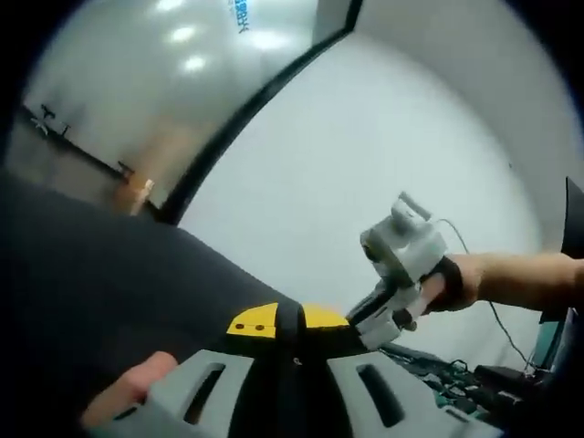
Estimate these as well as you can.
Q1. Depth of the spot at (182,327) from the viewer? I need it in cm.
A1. Its depth is about 14.1 cm.

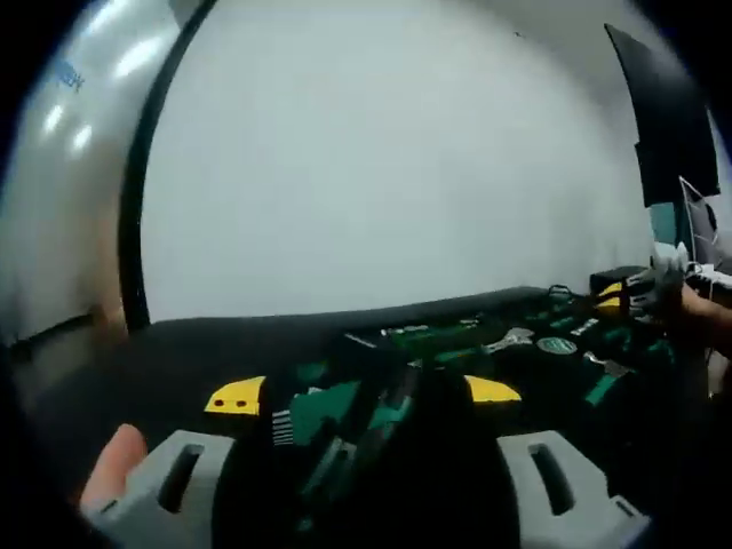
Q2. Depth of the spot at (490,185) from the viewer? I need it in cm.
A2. Its depth is about 67.3 cm.

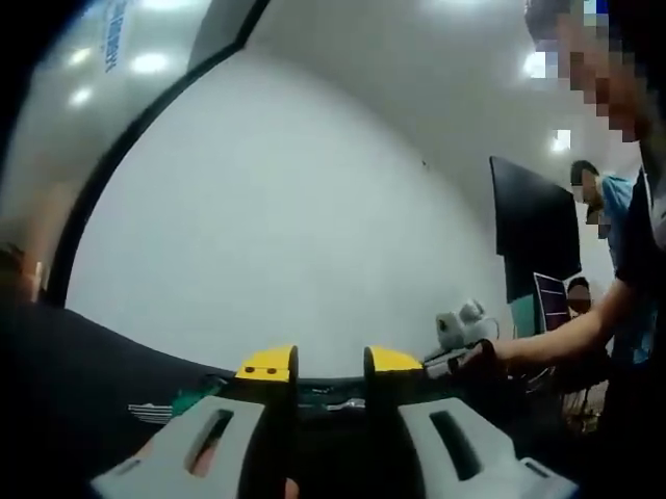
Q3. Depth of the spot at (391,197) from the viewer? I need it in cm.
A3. Its depth is about 114.1 cm.

